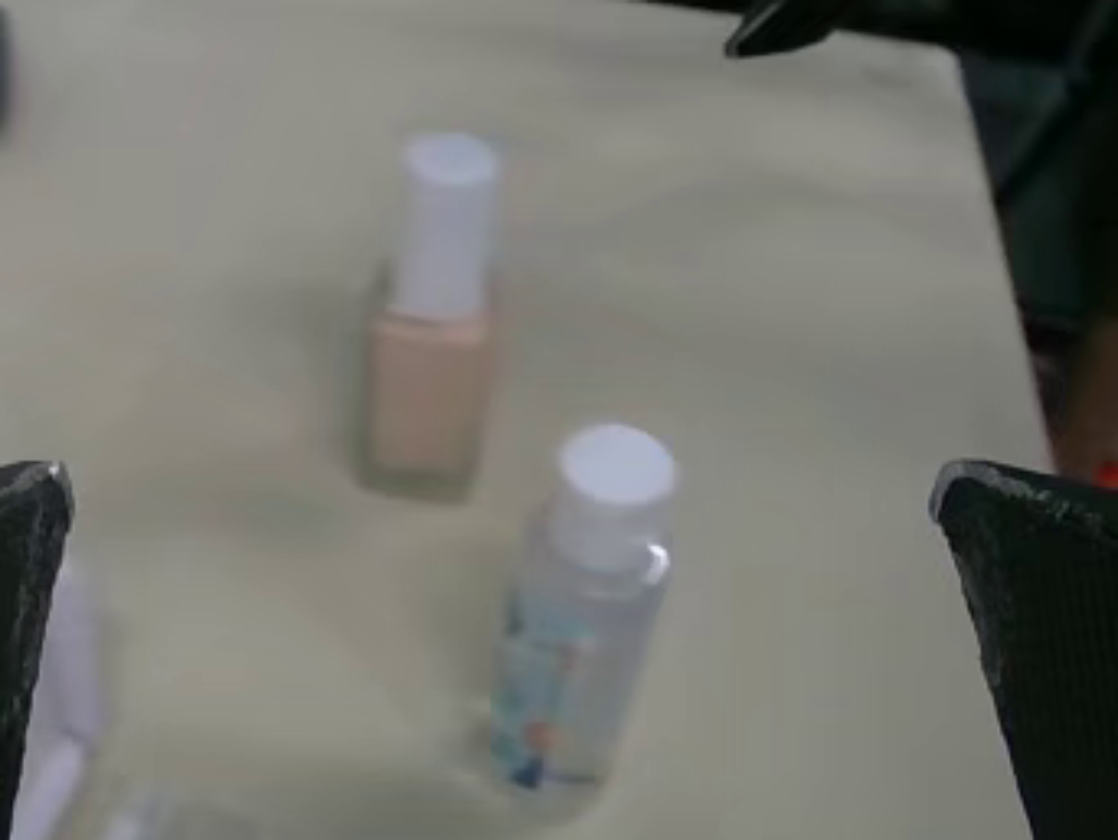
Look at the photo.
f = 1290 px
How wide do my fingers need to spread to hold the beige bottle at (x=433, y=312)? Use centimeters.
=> approx. 3 centimeters
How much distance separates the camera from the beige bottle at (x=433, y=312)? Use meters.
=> approx. 0.35 meters
